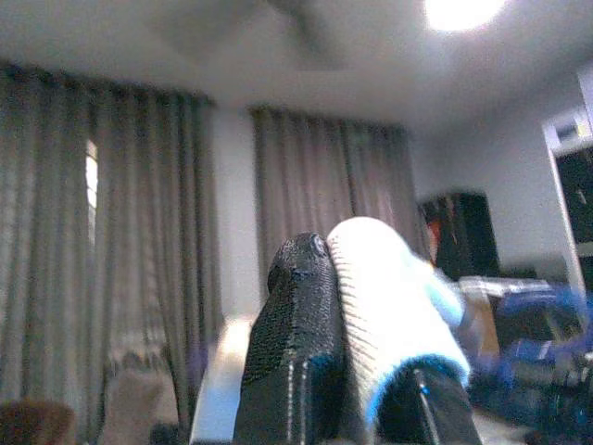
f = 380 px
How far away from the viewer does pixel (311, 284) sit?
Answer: 0.069 meters.
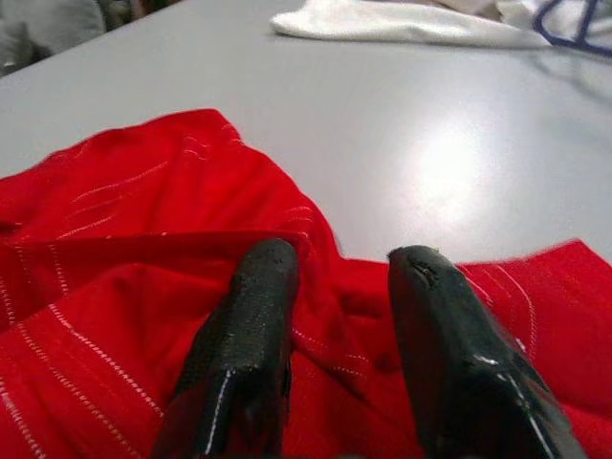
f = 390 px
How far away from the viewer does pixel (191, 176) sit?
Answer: 0.180 meters.
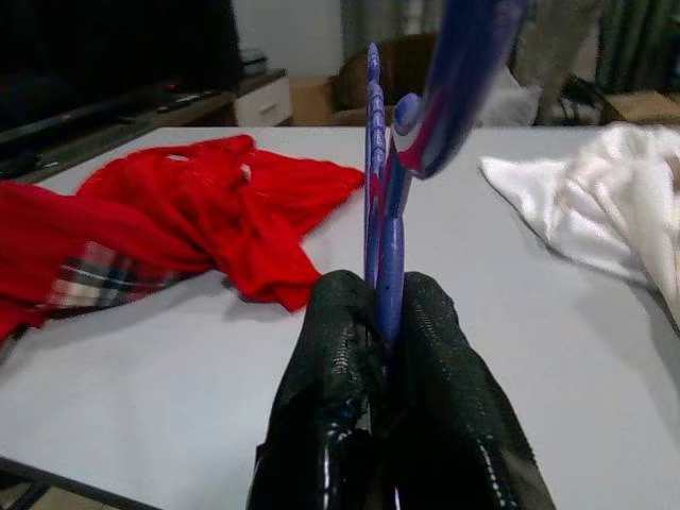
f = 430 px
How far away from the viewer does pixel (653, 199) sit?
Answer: 0.358 meters.
